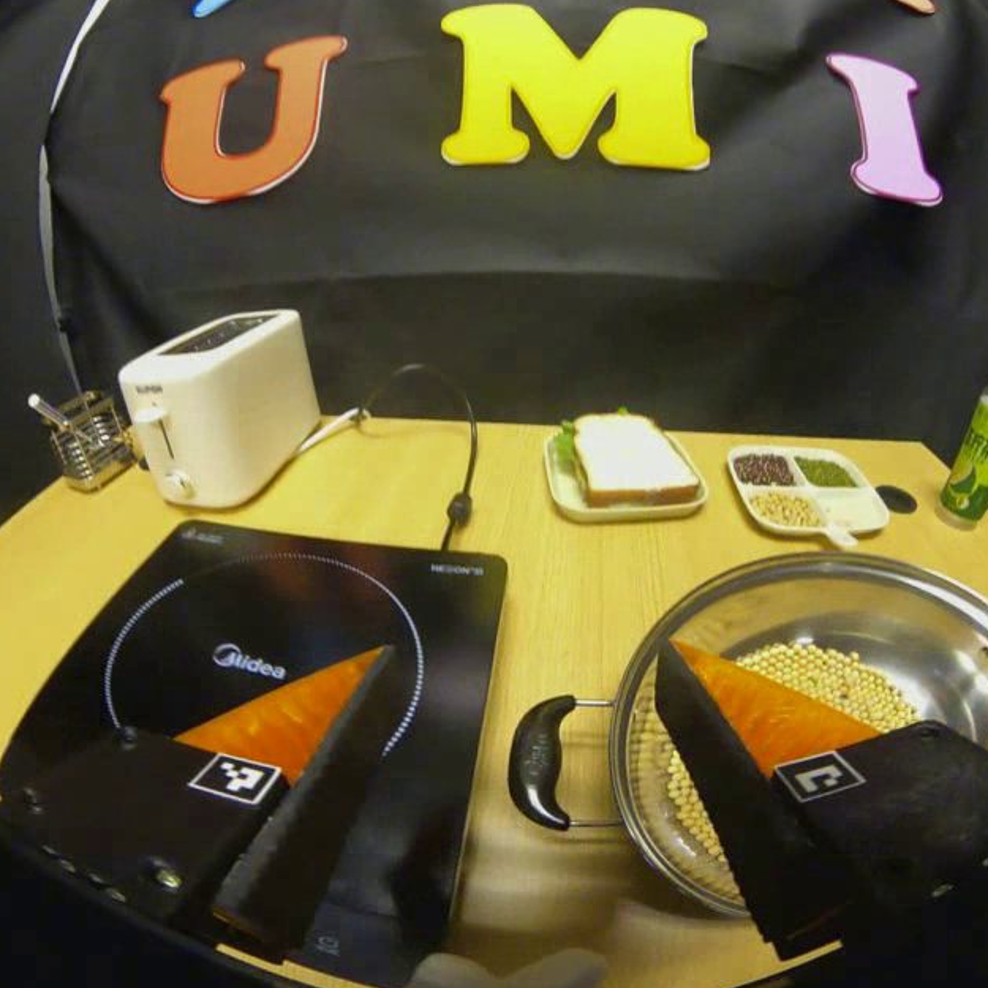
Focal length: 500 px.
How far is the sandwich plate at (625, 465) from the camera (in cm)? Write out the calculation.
True size ≈ 13.3 cm
Edge pixels: (545, 474), (690, 461)
Size in the image = √((690 - 545)² + (474 - 461)²) = 146 px
Depth = focal length × true size / size in the image = 500 × 13.3 / 146 = 45.5 cm
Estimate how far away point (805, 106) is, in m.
0.436
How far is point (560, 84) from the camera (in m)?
0.453
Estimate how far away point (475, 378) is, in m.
0.627
